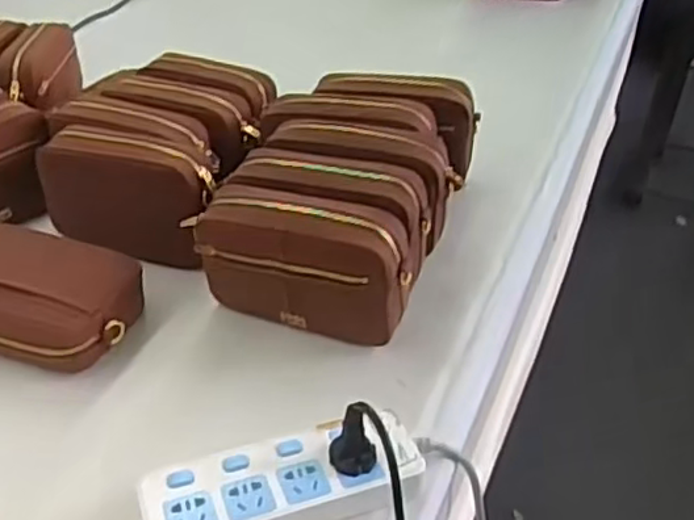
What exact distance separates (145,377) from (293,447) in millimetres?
184

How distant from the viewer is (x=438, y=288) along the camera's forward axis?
785 mm

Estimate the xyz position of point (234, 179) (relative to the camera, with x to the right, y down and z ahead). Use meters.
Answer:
(-0.106, -0.076, 0.761)

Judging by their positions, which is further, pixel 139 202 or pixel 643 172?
pixel 643 172

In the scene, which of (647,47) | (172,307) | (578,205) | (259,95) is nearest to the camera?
(172,307)

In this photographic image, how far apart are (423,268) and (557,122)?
371mm

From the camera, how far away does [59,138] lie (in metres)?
0.818

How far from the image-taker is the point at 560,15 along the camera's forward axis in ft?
4.479

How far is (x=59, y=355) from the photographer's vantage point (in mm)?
692

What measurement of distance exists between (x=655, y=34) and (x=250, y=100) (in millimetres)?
1264

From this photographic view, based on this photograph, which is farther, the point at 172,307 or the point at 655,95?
the point at 655,95

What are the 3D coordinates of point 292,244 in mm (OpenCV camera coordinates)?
(-45, -13, 675)

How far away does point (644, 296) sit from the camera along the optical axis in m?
1.992

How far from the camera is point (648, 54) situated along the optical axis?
73.62 inches

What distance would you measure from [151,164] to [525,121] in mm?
505

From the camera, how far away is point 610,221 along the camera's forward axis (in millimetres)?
2036

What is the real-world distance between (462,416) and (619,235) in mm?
1476

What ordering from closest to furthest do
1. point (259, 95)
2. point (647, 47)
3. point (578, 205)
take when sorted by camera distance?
point (259, 95), point (578, 205), point (647, 47)

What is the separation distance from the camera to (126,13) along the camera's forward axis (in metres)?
1.509

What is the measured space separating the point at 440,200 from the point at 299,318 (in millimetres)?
177

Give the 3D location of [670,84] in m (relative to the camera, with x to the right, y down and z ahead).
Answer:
(0.755, -0.410, 1.941)

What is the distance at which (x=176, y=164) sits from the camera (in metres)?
0.776

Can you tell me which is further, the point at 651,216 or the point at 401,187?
the point at 651,216
